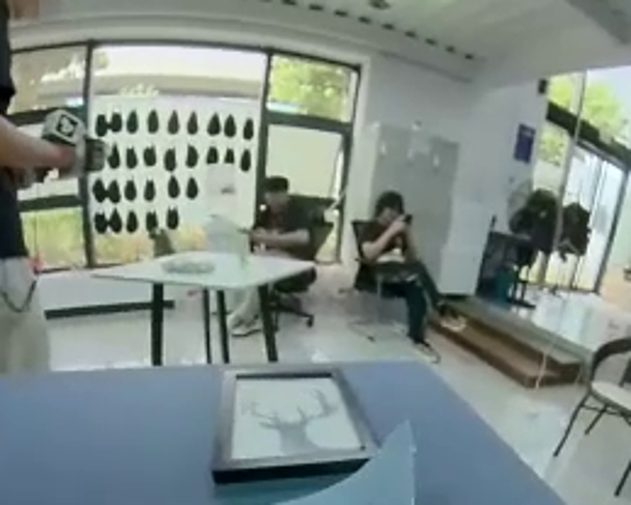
[request] hey which is further back, the point at [537, 208] or the point at [66, 269]
[reply] point at [537, 208]
[request] If I'm looking through this camera, how far away is the point at [517, 354]? [cm] Round it. Number only.
[reply] 264
[request] If you stretched a string from the point at [66, 269] straight to the point at [551, 240], how long would it be? [cm] Round it. Number only.
[reply] 577
[request] Say the depth of the point at [559, 342]. [cm] Round it. Number only.
[reply] 279
[request] Looking at this photo, what's the depth of the point at [274, 130]? [cm] Round it. Number only.
[reply] 418
[request] Please give distance of the point at [274, 130] from the point at [517, 354]. [cm] Round it. Number only.
[reply] 327
